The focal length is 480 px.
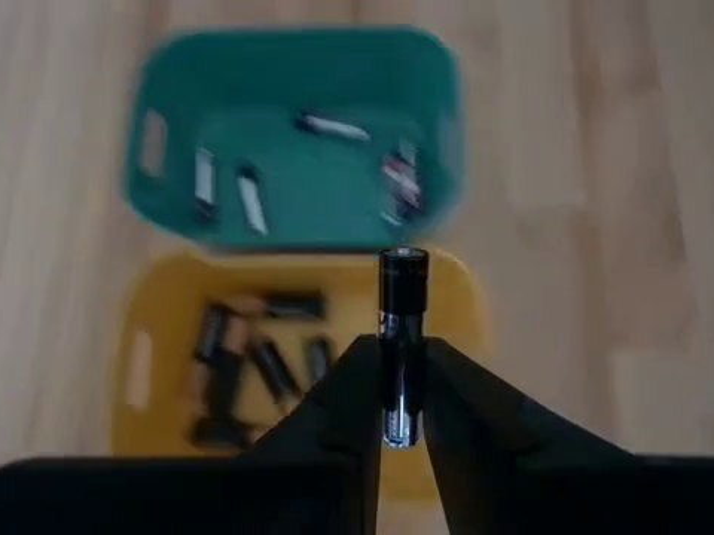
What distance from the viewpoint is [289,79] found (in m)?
0.265

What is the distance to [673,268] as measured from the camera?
10.06 inches

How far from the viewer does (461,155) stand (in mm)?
215

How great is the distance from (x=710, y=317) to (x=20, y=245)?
38.0cm

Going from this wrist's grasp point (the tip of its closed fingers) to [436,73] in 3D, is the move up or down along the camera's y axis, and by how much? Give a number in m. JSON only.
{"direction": "up", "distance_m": 0.116}

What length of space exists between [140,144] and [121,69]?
0.107 m

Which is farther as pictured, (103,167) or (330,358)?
(103,167)

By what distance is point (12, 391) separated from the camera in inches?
9.94

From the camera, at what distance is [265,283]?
244 mm

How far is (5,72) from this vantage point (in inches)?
11.95

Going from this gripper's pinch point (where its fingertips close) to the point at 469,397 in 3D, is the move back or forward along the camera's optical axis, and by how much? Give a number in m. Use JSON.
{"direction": "back", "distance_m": 0.036}

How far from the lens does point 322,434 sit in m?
0.062

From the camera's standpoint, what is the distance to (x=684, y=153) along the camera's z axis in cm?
27.2

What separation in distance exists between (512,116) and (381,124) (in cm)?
7.7

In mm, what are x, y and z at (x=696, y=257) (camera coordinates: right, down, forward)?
(182, -5, 256)

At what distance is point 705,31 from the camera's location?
0.291 metres

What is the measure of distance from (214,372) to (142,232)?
3.72 inches

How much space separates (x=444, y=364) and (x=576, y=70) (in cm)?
26.7

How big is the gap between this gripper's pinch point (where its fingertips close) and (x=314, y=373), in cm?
13.8

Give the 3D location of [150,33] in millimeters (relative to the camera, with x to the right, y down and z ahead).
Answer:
(-132, -150, 307)

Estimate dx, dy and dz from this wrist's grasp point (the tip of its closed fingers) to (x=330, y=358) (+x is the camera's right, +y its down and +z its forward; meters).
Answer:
(-0.023, 0.026, 0.136)

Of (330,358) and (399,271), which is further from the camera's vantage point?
(330,358)

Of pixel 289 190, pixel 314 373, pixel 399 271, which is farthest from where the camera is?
pixel 289 190

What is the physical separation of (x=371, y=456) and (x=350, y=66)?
229 mm

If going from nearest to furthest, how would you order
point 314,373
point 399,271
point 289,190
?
point 399,271
point 314,373
point 289,190

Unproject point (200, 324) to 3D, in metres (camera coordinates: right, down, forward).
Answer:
(-0.081, 0.030, 0.247)

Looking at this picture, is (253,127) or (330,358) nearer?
(330,358)
